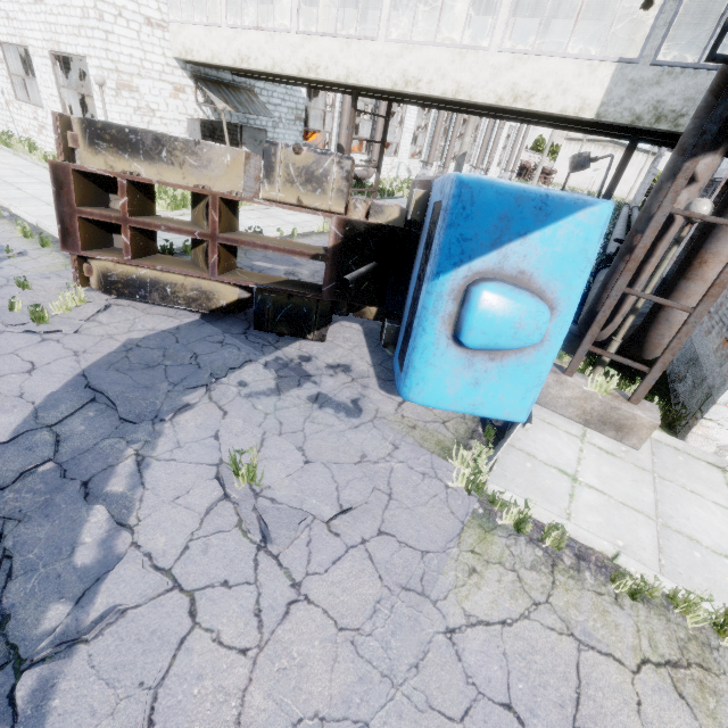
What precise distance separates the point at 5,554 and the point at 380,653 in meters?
3.28

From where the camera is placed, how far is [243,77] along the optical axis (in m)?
16.8

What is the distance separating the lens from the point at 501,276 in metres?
4.08

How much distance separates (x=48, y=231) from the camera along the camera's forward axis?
356 inches

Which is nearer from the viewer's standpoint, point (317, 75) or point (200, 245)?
point (200, 245)

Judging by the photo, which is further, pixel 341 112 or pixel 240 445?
pixel 341 112

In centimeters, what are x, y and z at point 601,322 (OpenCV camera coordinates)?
(364, -64, 559)

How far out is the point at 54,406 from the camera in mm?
4480

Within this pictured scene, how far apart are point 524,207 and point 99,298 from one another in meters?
7.33

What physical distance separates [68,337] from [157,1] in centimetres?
1489

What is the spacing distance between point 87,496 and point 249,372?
2613mm

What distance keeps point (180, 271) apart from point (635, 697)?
7.67 metres

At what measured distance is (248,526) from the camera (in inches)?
141

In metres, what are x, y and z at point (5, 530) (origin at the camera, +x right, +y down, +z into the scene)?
(-3.13, 1.45, 3.17)

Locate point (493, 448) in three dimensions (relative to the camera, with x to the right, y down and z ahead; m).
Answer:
(1.86, 1.22, 5.24)

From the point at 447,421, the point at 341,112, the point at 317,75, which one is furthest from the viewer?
the point at 341,112

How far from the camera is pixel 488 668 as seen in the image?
3.01m

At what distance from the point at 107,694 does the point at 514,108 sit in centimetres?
1224

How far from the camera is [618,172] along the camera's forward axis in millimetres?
8773

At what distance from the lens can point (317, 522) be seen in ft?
12.6

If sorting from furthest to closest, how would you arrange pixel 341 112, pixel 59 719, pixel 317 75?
1. pixel 341 112
2. pixel 317 75
3. pixel 59 719

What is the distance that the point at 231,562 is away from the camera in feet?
11.0

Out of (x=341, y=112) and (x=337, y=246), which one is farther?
(x=341, y=112)
